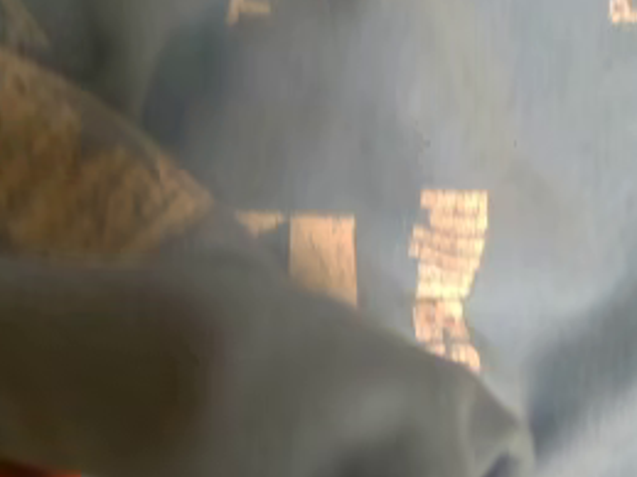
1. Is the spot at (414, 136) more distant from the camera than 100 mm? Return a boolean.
True
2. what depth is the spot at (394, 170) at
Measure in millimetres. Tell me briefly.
Its depth is about 138 mm.
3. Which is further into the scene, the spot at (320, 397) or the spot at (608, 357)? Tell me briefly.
It would be the spot at (608, 357).
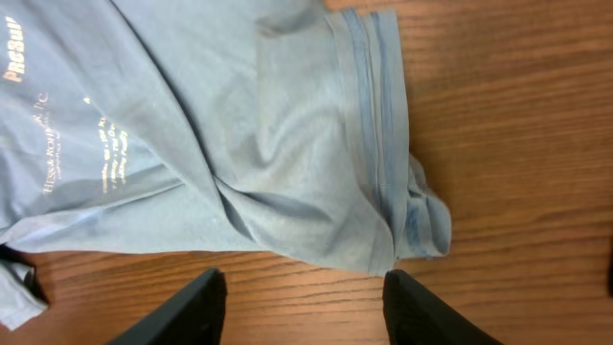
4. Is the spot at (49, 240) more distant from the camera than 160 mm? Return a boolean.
True
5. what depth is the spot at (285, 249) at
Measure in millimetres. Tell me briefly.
Its depth is about 238 mm.
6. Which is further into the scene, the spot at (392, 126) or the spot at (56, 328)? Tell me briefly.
It would be the spot at (56, 328).
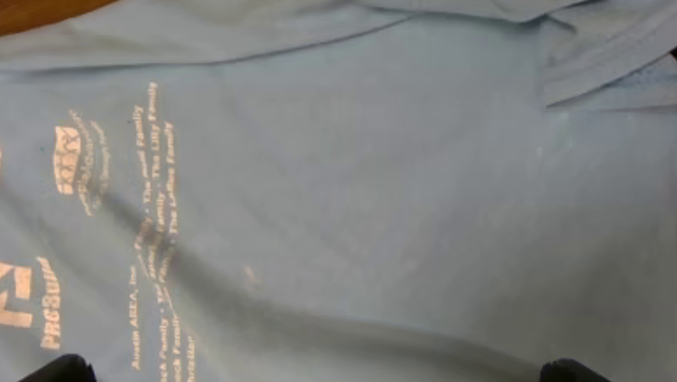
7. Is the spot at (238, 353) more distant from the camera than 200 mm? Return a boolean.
True
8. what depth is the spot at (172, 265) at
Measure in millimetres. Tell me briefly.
Its depth is about 296 mm.
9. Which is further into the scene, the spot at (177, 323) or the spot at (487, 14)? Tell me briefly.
It would be the spot at (177, 323).
